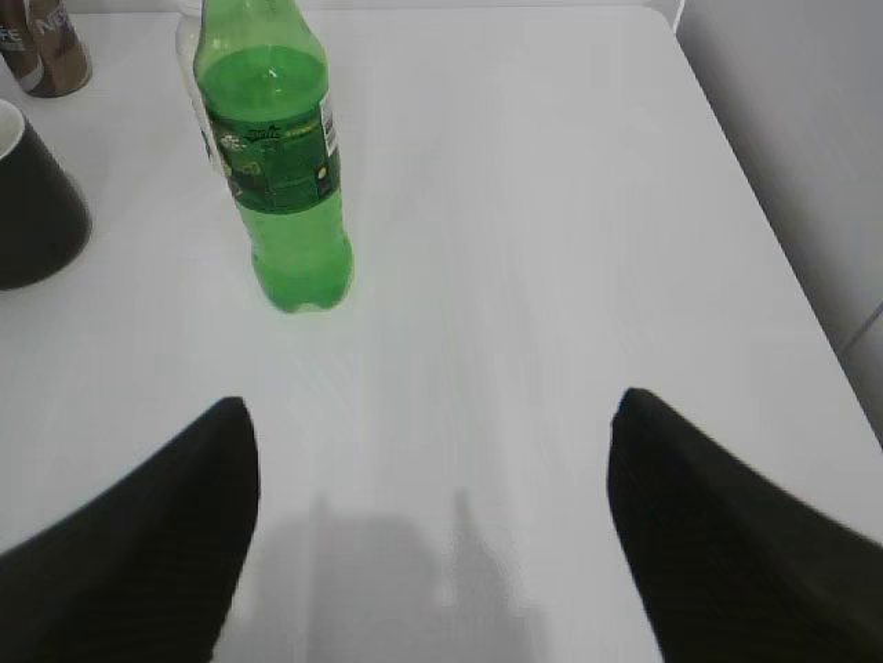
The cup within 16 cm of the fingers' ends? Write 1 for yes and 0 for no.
0

